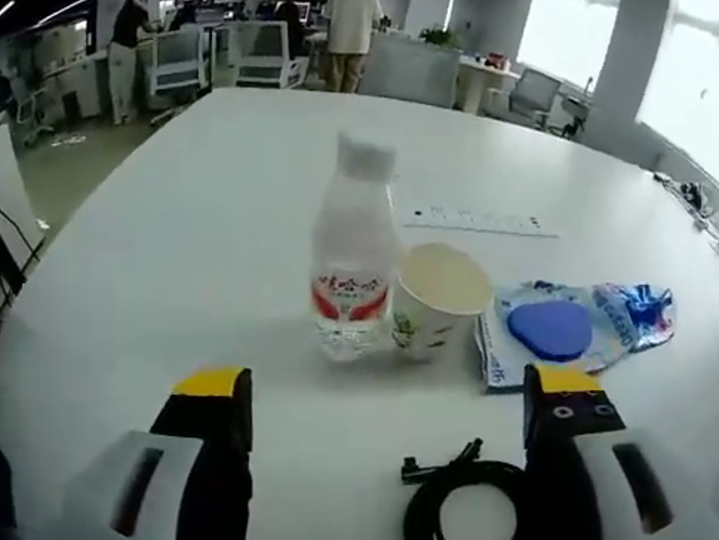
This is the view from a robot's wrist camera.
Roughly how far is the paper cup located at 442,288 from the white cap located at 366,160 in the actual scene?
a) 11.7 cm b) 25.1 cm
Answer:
a)
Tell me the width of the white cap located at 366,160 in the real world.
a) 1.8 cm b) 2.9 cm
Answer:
a)
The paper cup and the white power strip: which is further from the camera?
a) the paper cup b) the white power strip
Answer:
b)
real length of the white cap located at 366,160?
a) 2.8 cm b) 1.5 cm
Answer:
a)
